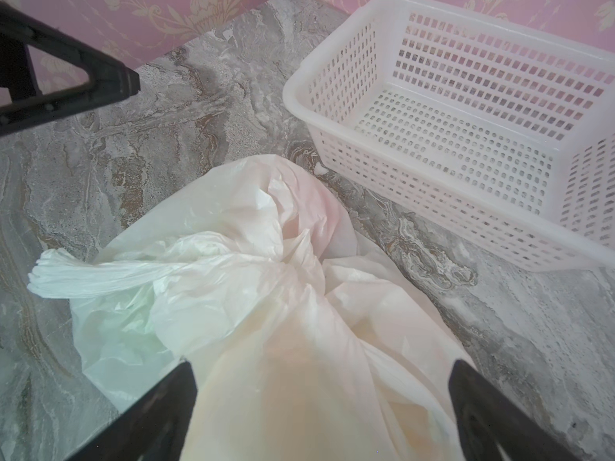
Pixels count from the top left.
Q: I want the one farther from the camera, the spot at pixel (139, 408) or the spot at pixel (343, 162).
A: The spot at pixel (343, 162).
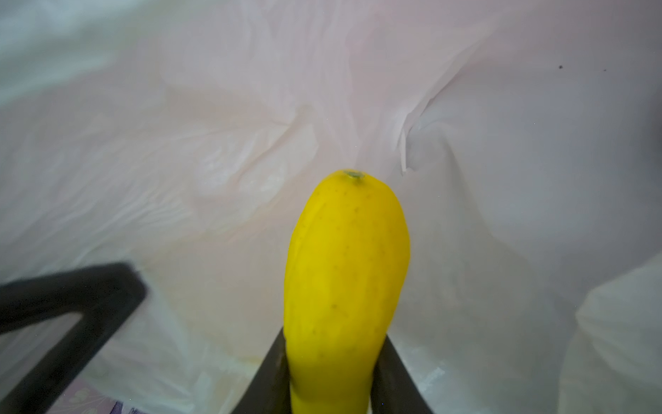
Q: I want the one farther from the camera, the spot at pixel (596, 109) or the fruit at (347, 268).
A: The spot at pixel (596, 109).
